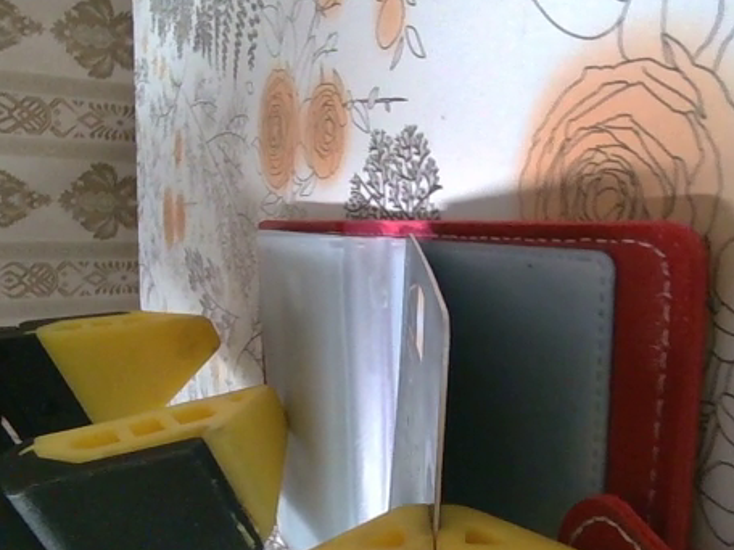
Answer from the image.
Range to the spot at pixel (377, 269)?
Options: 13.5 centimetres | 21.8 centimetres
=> 13.5 centimetres
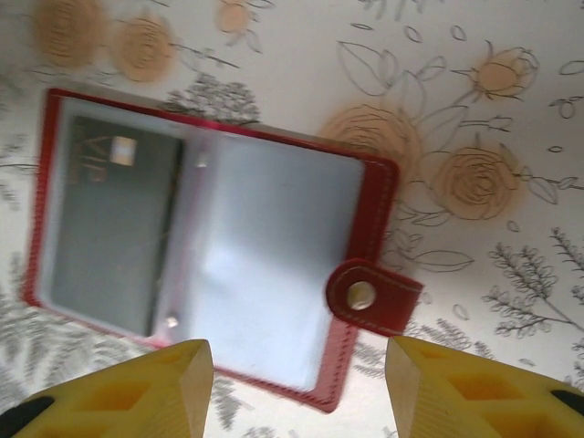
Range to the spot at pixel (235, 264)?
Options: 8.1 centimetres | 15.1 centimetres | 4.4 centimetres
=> 15.1 centimetres
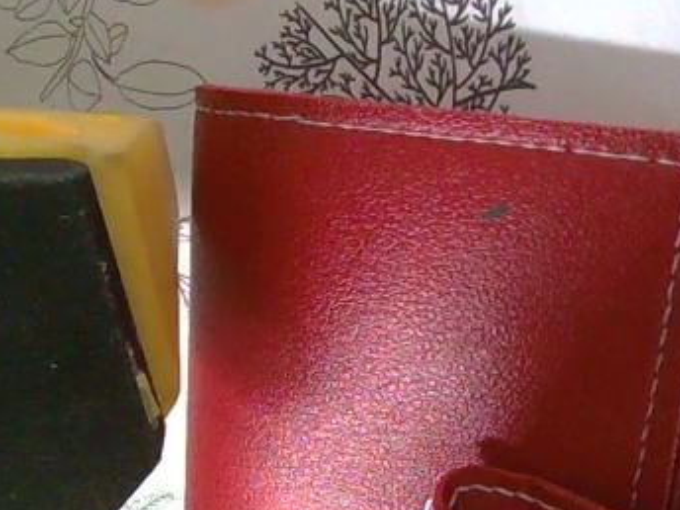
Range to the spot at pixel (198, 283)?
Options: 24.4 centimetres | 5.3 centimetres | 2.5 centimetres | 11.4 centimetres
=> 11.4 centimetres
